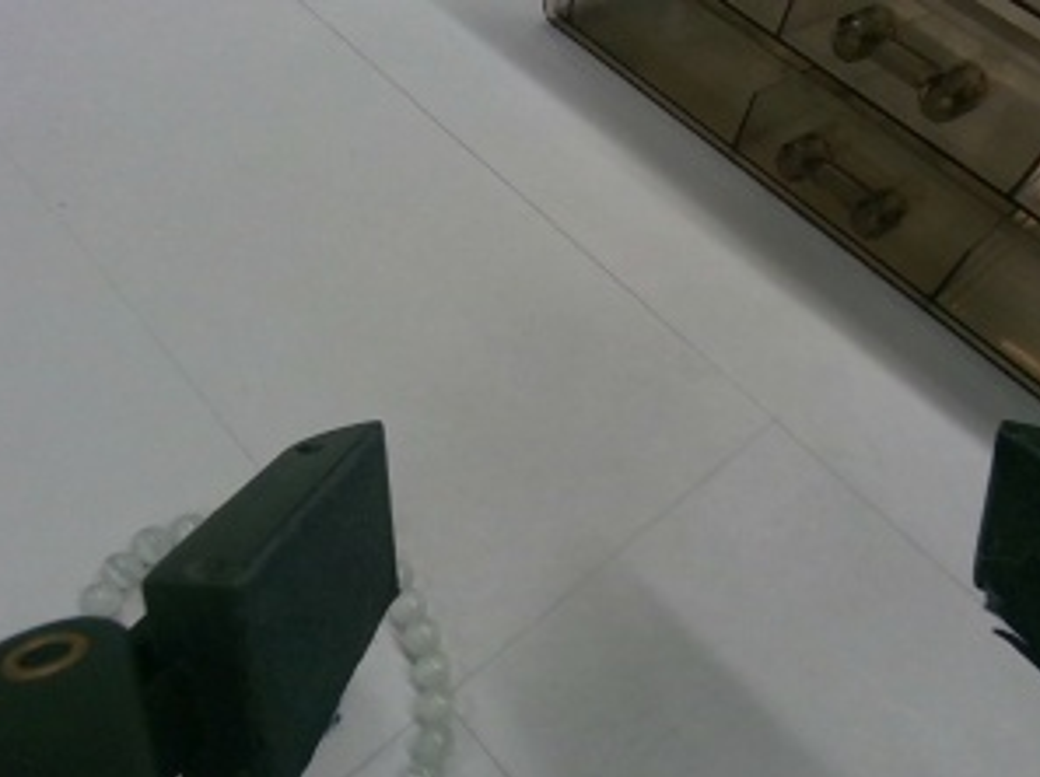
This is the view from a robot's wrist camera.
**Question:** Does the right side of the frame lie nearer to the drawer at pixel (849, 166) than the left side does? Answer in JSON.
**Answer:** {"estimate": "yes"}

**Question:** If the drawer at pixel (849, 166) were pushed directly toward the centre of the photo, which way would it move in the image, left or right? Answer in JSON.
**Answer:** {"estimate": "left"}

